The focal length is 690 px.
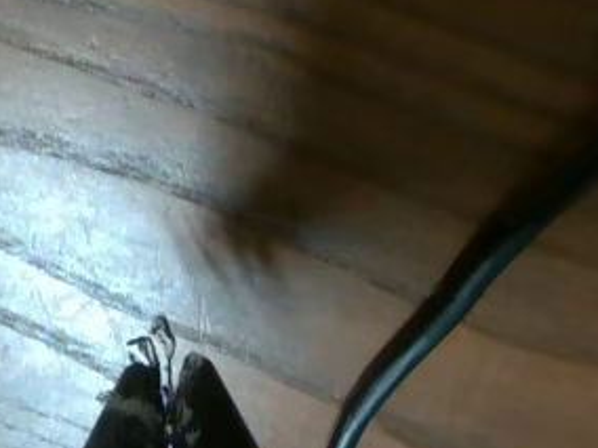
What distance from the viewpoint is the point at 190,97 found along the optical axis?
0.333 ft

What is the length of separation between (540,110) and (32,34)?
0.244ft

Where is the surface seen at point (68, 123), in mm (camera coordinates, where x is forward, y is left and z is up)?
(103, 36, 16)

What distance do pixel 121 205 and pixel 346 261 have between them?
38mm

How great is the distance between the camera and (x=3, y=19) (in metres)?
0.10

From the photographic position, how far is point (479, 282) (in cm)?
11.5

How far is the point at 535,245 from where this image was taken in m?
0.11

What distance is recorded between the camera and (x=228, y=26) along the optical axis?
9.7 cm

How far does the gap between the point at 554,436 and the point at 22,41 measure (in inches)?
4.34

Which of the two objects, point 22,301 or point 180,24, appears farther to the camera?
point 22,301

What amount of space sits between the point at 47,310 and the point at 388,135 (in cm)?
6.6

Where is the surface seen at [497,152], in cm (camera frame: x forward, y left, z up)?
(10.7, -2.8, 1.1)

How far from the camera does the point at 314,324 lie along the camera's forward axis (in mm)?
119

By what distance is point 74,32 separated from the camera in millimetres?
97

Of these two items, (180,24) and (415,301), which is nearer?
(180,24)

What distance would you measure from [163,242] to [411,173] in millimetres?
41

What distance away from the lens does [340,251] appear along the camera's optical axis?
0.372 feet

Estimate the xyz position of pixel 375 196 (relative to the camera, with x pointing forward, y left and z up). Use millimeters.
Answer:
(109, -11, 4)

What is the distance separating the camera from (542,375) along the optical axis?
0.406 ft

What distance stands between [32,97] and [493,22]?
0.07m
